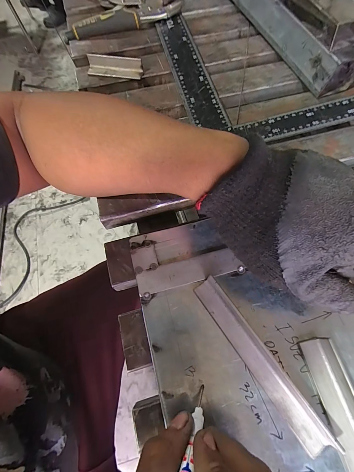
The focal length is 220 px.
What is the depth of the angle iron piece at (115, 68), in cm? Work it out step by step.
Opposite edges: (89, 64), (142, 69)
Real span ≈ 8.2 cm
Span in the image = √((142 - 89)² + (69 - 64)²) = 53 px
Distance from the camera = focal length · real span / span in the image = 220 · 8.2 / 53 = 34.0 cm
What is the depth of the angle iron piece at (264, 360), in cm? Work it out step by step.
Opposite edges: (198, 285), (324, 449)
Real span ≈ 17.1 cm
Span in the image = √((324 - 198)² + (449 - 285)²) = 207 px
Distance from the camera = focal length · real span / span in the image = 220 · 17.1 / 207 = 18.2 cm
